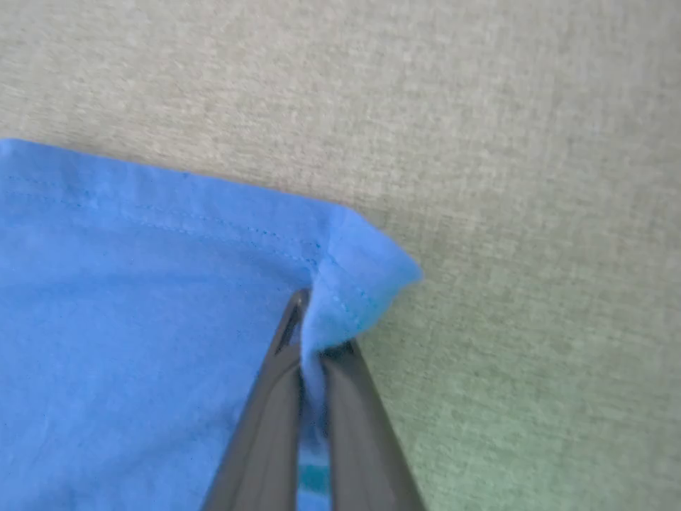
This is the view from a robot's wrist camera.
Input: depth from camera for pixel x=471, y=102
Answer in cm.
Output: 12.3
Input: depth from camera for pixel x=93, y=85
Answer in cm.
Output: 13.7
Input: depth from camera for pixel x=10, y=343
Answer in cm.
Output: 12.4
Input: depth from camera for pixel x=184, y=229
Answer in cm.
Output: 12.5
